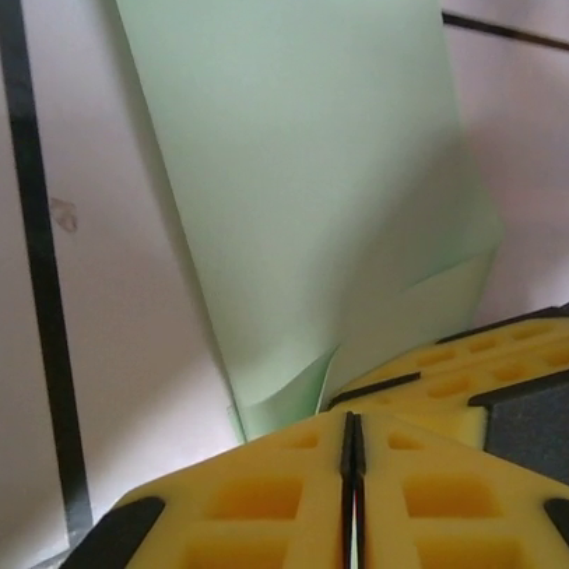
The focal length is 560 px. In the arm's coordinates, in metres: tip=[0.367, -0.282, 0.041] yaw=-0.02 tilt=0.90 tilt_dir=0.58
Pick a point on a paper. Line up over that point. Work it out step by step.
Paper: at (308, 150)
Spot straight below the gripper: (253, 402)
Offset right in the picture ≈ 0.013 m
Offset up in the picture ≈ 0.052 m
Picture right, in the arm's axes = (cos(yaw), sin(yaw)) = (cos(-0.02), sin(-0.02)) = (1.000, -0.020)
Picture up, in the arm's axes = (-sin(yaw), cos(yaw)) = (0.020, 1.000)
Move = offset right * picture right + offset up * picture up = 0.013 * (1.000, -0.020) + 0.052 * (0.020, 1.000) = (0.014, 0.052) m
New position = tip + move = (0.367, -0.282) + (0.014, 0.052) = (0.381, -0.230) m
Length of the move = sqrt(0.014^2 + 0.052^2) = 0.054 m
Lined up before the move (within 0.02 m)? 0.054 >= 0.02, so no
